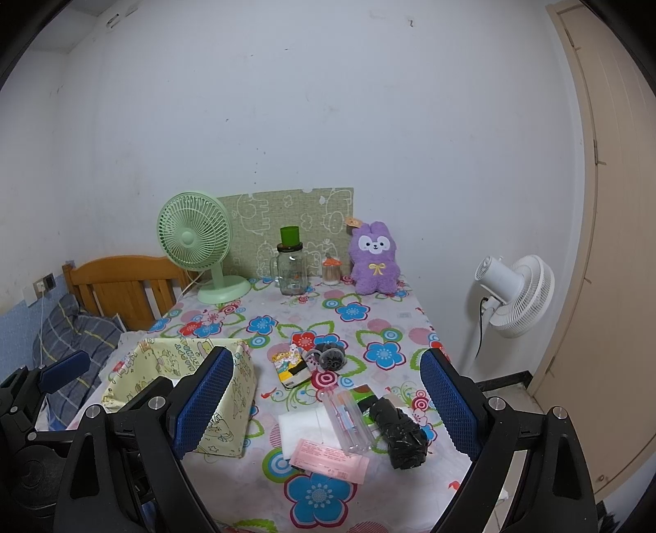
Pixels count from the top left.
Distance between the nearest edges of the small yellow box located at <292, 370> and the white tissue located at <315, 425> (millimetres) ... 72
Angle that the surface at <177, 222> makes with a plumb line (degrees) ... 7
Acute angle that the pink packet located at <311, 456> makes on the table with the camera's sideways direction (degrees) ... 17
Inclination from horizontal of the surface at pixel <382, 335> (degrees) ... 0
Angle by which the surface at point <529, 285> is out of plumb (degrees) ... 30
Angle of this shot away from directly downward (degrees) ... 70
